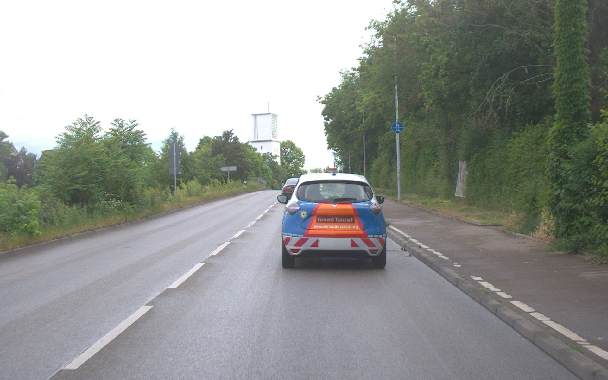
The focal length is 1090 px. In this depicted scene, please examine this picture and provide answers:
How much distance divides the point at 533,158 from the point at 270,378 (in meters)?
23.8

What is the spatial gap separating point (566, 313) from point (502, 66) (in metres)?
25.0

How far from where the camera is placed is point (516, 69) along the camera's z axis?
35070 millimetres

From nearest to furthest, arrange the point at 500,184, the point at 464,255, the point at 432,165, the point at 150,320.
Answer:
the point at 150,320, the point at 464,255, the point at 500,184, the point at 432,165

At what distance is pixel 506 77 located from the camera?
35.1 m

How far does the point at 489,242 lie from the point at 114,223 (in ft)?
40.5

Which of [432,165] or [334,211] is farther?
[432,165]

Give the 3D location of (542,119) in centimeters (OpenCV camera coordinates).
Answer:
(757, -208, 3415)

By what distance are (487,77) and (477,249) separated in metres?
15.8

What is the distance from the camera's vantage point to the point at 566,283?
13986mm

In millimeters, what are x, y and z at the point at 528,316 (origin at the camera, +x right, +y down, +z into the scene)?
(2322, 1324, 11113)

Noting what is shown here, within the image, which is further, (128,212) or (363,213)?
(128,212)

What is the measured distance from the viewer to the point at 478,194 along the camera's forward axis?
41.7m

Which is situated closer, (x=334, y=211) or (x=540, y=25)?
(x=334, y=211)

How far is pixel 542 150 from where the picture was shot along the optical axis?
101 ft

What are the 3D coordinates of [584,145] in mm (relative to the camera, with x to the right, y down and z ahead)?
(4773, -680, 18353)

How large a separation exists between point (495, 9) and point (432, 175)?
25.4 m

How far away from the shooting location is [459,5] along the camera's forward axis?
3881 cm

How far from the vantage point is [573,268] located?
15976mm

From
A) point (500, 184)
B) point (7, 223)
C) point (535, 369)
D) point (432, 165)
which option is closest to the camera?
point (535, 369)

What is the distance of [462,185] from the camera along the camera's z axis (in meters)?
47.2

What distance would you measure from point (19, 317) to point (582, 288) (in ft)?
22.2

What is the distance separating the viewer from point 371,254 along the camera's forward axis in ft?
54.4
